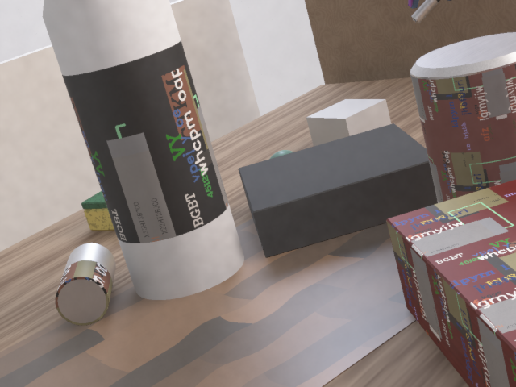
Which one is closer up, the battery @ (86, 285) or the block @ (347, 119)?
the battery

Work out how far the surface at (397, 248) is from the block @ (347, 119).
around 0.310 meters

Could you estimate how far the box @ (337, 188) is from the camera?
around 0.554 meters

Which is nearest the camera out of the surface at (421, 301) and the surface at (362, 185)?
the surface at (421, 301)

Is the surface at (397, 248) or is the surface at (183, 158) the farther one from the camera?
the surface at (183, 158)

